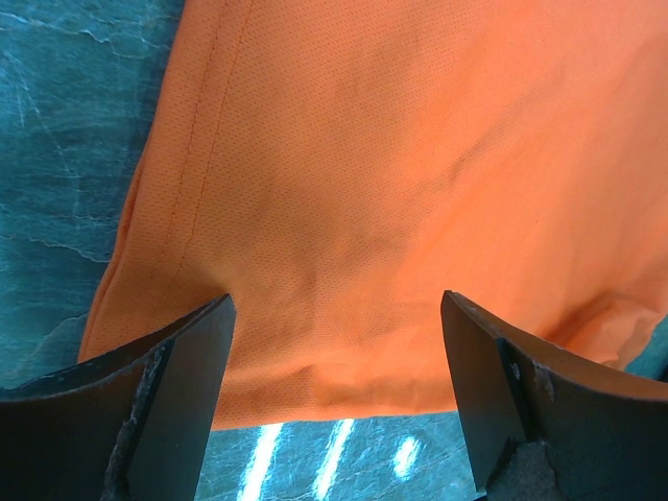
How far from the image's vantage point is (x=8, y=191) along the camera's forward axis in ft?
0.347

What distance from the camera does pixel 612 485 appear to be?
60 millimetres

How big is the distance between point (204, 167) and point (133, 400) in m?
0.075

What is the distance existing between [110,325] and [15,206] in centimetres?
4.4

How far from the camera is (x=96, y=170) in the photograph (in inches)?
4.51

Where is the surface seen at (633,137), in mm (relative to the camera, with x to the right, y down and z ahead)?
(200, -78, 276)

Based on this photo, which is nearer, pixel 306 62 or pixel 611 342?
pixel 306 62

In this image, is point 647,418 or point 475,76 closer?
point 647,418

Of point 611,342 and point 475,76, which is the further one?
point 611,342

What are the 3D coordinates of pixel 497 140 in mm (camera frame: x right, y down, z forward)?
(77, -54, 199)

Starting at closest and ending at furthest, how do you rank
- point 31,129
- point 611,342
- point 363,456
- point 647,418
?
point 647,418
point 31,129
point 363,456
point 611,342

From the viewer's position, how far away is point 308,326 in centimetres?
17.6

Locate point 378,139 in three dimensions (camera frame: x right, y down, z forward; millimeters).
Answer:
(15, -45, 162)

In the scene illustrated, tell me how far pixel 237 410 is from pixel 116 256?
0.265ft

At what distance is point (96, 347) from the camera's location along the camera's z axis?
0.129 m

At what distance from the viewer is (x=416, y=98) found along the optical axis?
16.3 cm

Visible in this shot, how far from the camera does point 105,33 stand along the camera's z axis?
0.105m

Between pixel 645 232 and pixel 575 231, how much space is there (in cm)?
12.4

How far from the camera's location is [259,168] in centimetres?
14.0

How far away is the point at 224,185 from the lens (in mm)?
135

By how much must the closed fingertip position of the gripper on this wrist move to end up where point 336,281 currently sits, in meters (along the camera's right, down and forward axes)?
(0.000, -0.006, 0.027)

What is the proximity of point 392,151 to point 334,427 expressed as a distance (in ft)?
0.472

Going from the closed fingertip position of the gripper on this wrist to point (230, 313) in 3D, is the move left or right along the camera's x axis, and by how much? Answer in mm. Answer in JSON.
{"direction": "left", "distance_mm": 37}

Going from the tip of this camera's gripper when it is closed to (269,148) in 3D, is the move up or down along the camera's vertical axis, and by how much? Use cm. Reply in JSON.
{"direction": "up", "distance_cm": 5.4}

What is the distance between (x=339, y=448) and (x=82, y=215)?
0.577 ft

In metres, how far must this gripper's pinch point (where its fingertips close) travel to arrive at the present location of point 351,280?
0.033

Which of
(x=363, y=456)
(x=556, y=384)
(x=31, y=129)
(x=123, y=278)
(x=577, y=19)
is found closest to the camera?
(x=556, y=384)
